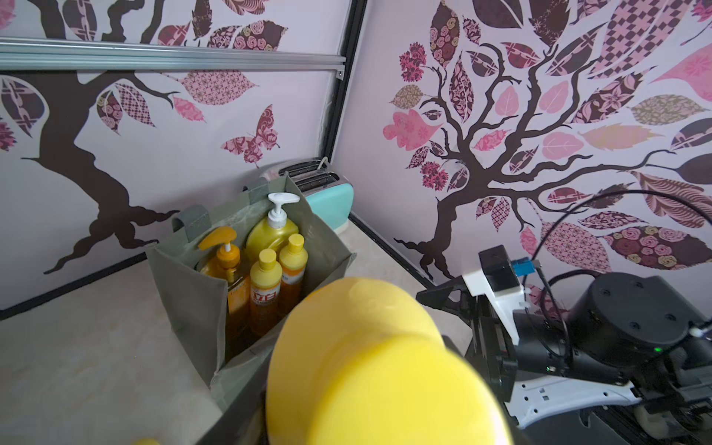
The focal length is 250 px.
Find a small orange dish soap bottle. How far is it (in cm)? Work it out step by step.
Pixel: (265, 274)
Opposite edges: (250, 292), (278, 292)
Size in the image = 278 - 250 = 28 px
Actual size ≈ 4.9 cm
Depth = focal length × actual size / size in the image = 250 × 4.9 / 28 = 43.8 cm
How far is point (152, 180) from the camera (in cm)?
56.7
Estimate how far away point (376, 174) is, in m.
0.88
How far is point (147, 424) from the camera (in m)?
0.41
